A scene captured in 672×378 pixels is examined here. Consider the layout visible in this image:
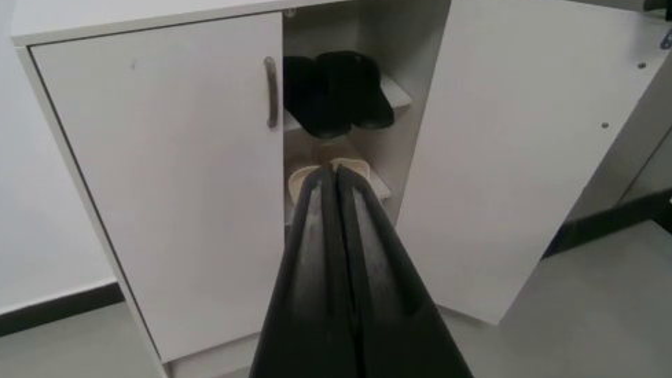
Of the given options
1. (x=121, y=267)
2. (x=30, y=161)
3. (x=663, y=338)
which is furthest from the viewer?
(x=663, y=338)

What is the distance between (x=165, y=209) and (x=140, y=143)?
4.44 inches

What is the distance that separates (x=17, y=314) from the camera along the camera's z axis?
0.97 metres

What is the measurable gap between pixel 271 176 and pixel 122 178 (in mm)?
200

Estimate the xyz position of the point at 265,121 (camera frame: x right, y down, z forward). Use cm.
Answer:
(-9.0, -8.6, 57.3)

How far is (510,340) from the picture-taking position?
1.15 metres

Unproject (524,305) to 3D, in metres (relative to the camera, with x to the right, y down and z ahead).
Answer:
(0.490, 0.306, 1.216)

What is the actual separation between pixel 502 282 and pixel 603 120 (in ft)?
1.22

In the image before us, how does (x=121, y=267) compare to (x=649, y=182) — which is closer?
(x=121, y=267)

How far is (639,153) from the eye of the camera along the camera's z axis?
1139 millimetres

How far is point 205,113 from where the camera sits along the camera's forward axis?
1.723ft

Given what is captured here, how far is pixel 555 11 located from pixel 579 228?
3.050 ft

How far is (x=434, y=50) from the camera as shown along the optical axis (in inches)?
26.26

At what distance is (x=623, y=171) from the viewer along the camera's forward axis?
116.4cm

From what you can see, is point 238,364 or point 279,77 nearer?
point 279,77

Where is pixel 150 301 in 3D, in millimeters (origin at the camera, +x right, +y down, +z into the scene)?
(-295, 179, 693)

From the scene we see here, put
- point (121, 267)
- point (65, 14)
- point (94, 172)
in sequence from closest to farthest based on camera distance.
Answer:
1. point (65, 14)
2. point (94, 172)
3. point (121, 267)

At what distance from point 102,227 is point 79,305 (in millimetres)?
627

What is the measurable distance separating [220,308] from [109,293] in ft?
1.42

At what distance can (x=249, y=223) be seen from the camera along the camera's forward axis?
684 millimetres

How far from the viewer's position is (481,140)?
713 millimetres

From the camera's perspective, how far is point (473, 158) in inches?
29.02
